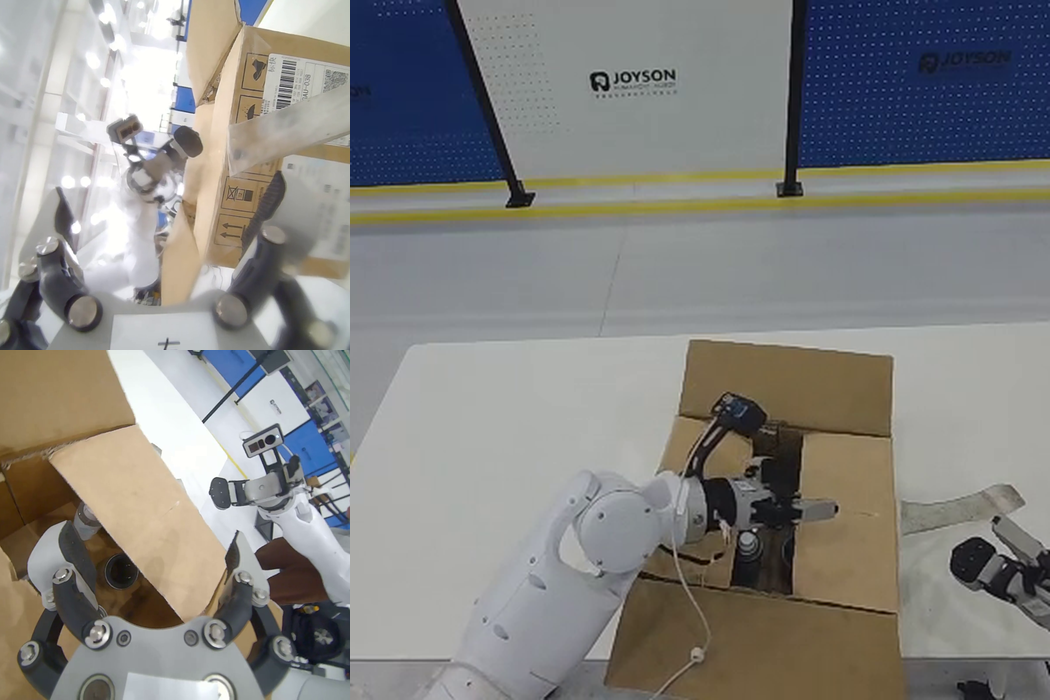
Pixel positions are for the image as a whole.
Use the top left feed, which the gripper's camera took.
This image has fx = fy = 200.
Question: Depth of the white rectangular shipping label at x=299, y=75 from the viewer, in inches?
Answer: 7.1 in

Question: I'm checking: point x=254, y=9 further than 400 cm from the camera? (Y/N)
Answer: N

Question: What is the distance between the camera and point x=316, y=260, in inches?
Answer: 8.3 in

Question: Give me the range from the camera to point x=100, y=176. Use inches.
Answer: 268.1 in

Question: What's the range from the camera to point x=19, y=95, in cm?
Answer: 410.3 cm

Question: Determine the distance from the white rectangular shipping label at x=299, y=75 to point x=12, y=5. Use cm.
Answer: 562.7 cm

